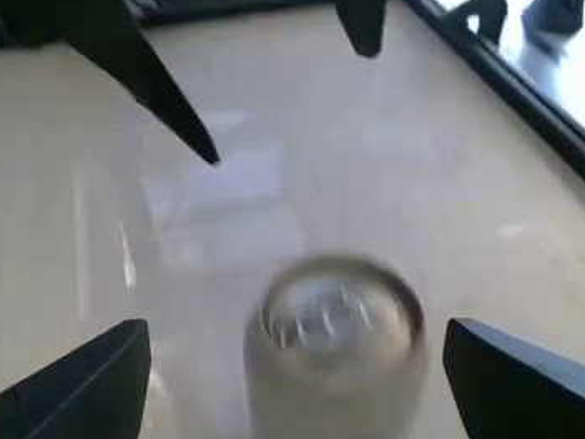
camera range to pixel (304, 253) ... 36.5cm
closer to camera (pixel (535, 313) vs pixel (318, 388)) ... pixel (318, 388)
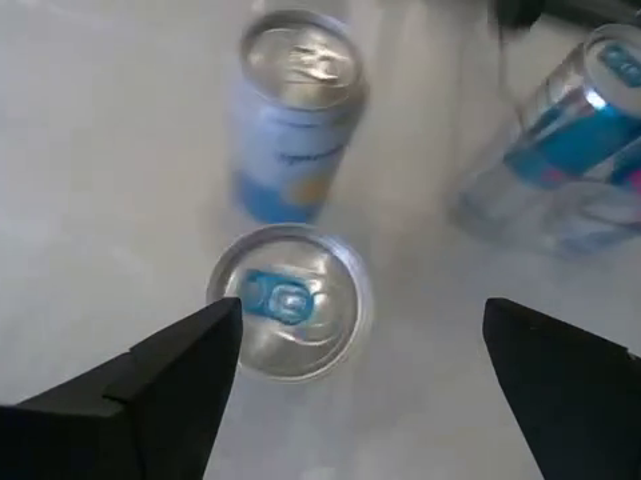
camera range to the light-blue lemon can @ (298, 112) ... 17.4cm
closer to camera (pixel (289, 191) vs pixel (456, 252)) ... pixel (289, 191)
